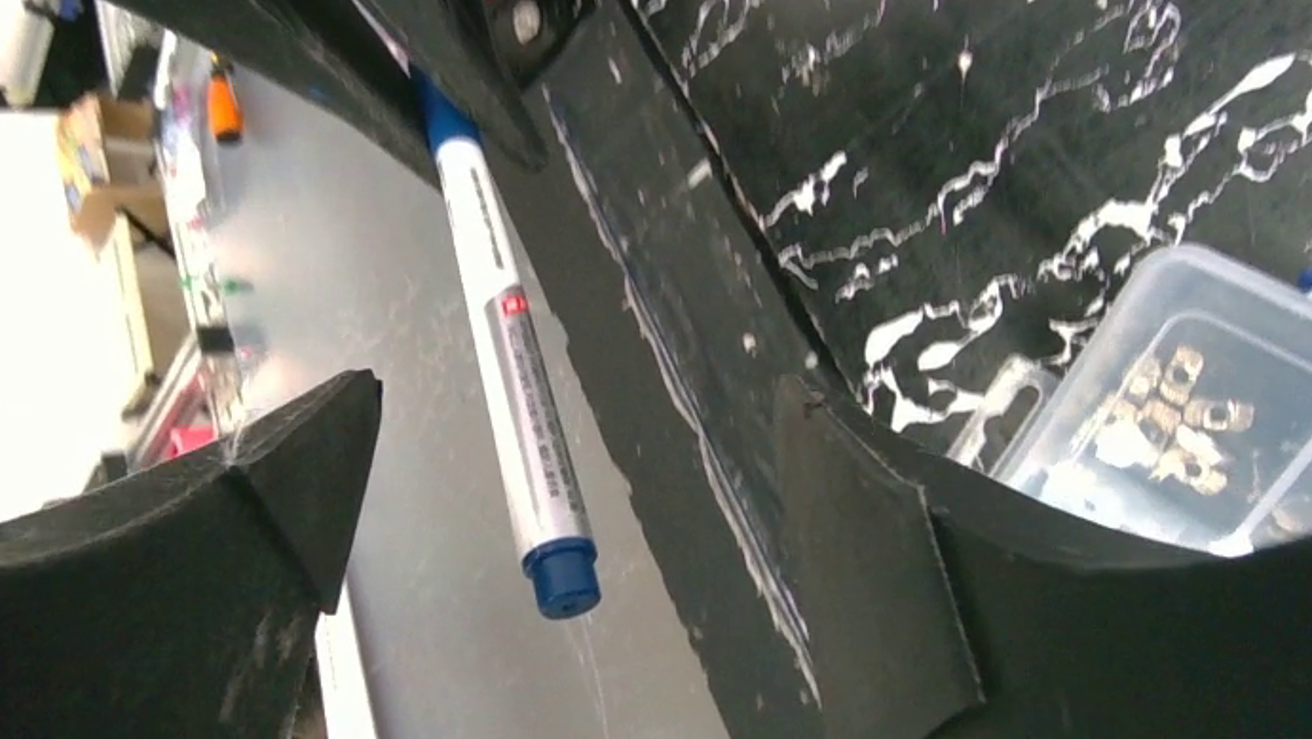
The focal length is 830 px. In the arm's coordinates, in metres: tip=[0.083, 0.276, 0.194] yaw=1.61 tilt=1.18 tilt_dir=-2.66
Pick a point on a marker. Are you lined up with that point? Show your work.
Marker: pixel (532, 445)
Where the gripper would land, going straight down: (571, 388)
Gap right in the image: about 0.015 m (measured parallel to the ground, though from here the point appears left of the landing spot)
Gap up in the image: about -0.009 m
Image right, in the arm's axes = (cos(yaw), sin(yaw)) = (cos(1.61), sin(1.61)) = (-0.039, 0.999)
Image up, in the arm's axes = (-sin(yaw), cos(yaw)) = (-0.999, -0.039)
Move = gap right * image right + gap up * image up = 0.015 * (-0.039, 0.999) + (-0.009) * (-0.999, -0.039) = (0.008, 0.015) m
Goal = tip + move = (0.083, 0.276) + (0.008, 0.015) = (0.091, 0.291) m
Distance to move = sqrt(0.008^2 + 0.015^2) = 0.017 m
Lined up (within 0.02 m)? 0.017 < 0.02, so yes
